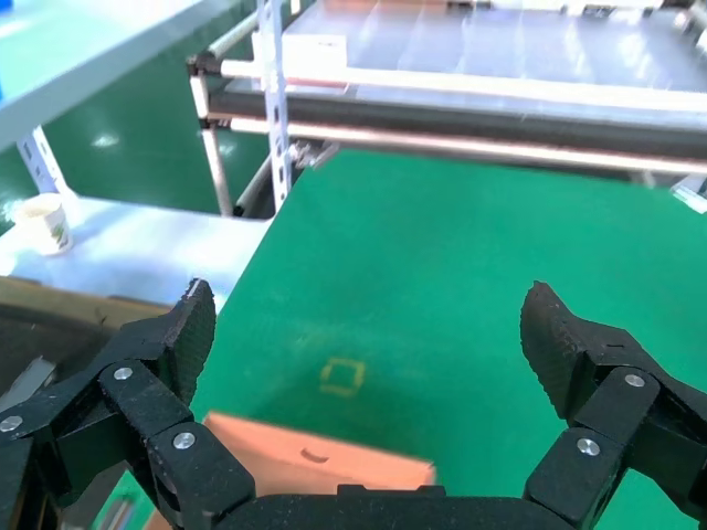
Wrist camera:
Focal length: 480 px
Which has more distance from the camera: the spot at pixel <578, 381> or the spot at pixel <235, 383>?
The spot at pixel <235, 383>
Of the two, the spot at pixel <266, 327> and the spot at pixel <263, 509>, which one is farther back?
The spot at pixel <266, 327>
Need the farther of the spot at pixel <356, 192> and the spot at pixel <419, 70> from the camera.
The spot at pixel <419, 70>
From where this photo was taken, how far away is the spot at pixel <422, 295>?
54.4 cm
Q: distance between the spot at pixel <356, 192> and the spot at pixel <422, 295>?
21.3 cm
